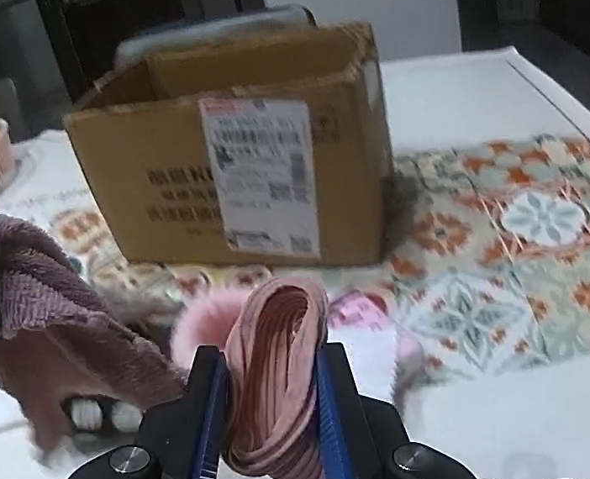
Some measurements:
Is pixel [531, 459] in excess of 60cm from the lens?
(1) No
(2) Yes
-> 1
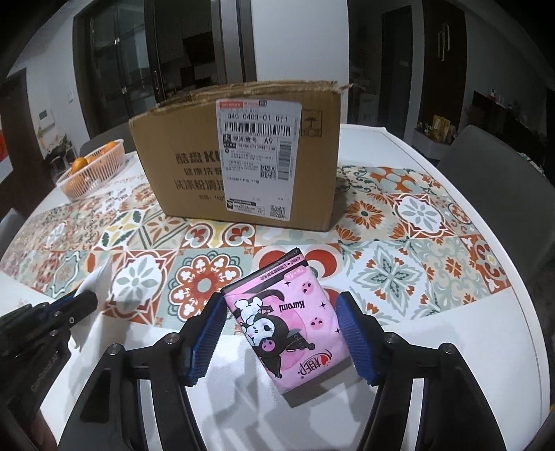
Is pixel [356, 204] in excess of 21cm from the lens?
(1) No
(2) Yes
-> 2
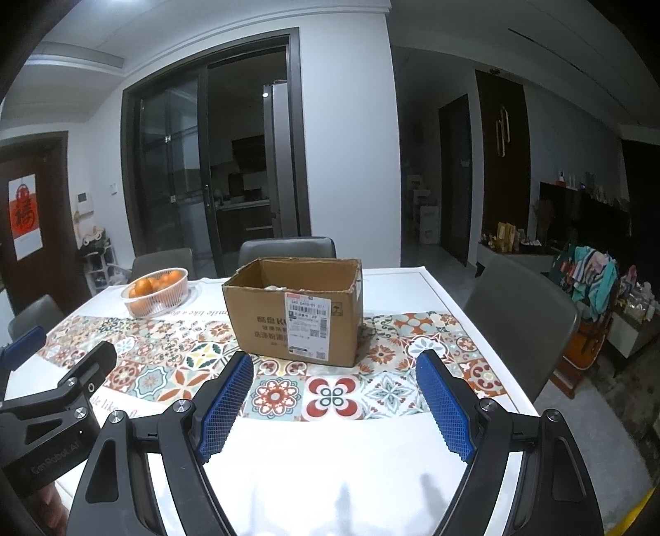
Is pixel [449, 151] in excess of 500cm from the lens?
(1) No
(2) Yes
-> 1
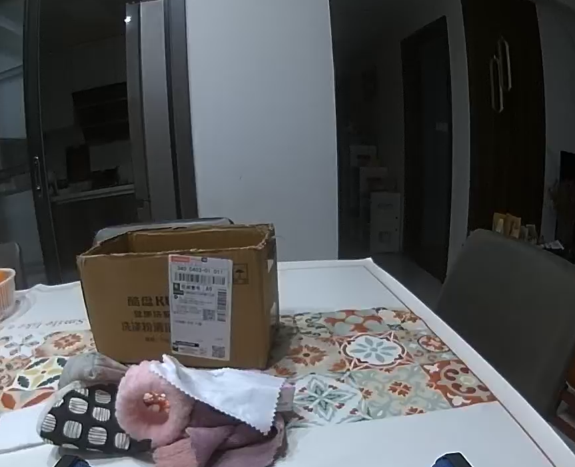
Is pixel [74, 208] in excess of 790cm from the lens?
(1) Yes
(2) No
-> 2
